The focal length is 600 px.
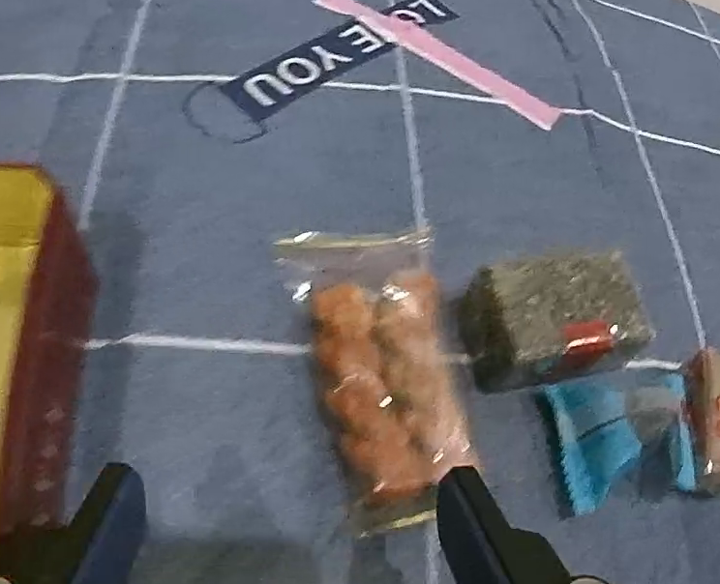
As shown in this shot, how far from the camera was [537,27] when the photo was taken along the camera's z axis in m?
0.303

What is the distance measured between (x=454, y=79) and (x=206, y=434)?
0.194 metres

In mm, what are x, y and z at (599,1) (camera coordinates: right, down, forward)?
(162, -190, 336)

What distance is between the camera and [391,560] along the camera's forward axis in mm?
164

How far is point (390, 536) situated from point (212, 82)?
0.194 m

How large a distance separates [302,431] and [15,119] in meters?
0.179

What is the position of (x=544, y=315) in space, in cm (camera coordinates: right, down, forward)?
(5.9, 0.7, 18.3)

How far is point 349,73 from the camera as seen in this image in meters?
0.257

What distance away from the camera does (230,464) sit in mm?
170

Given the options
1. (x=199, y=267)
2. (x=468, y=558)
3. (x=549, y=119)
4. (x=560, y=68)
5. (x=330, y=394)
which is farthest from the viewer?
(x=560, y=68)

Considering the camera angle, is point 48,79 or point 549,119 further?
point 549,119

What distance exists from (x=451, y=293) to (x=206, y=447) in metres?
0.099

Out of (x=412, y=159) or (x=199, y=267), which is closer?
(x=199, y=267)

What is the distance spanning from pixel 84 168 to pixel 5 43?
10.6 cm

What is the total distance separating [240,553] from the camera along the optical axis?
0.158m

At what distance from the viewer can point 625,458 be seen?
16.9cm

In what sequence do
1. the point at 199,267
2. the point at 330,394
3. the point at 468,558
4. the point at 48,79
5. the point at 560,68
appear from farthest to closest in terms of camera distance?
the point at 560,68, the point at 48,79, the point at 199,267, the point at 330,394, the point at 468,558

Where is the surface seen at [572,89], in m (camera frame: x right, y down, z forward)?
(0.111, -0.104, 0.281)

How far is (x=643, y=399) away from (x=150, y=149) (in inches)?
7.97

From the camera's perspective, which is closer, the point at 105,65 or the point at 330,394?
the point at 330,394

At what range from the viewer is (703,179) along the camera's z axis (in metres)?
0.272

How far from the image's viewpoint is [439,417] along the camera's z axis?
0.564 feet

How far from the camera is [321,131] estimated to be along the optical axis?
23.7 centimetres
